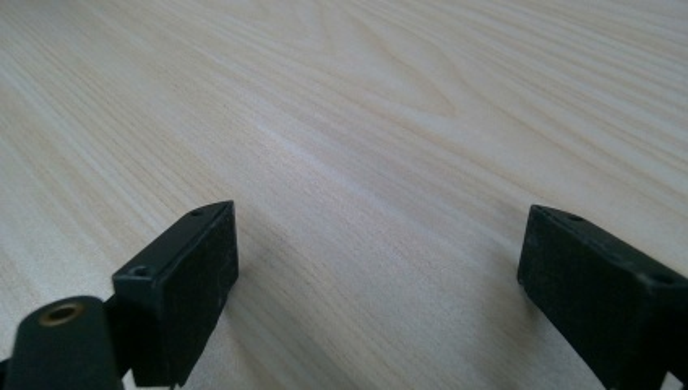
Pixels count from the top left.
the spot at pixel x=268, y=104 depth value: 132 mm
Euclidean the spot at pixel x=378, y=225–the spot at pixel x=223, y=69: 91 mm
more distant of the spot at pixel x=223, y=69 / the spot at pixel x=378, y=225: The spot at pixel x=223, y=69
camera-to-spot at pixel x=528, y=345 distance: 92 mm
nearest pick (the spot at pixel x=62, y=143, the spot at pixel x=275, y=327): The spot at pixel x=275, y=327
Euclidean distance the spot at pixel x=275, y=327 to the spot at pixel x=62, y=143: 102 mm
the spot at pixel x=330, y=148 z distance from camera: 123 mm
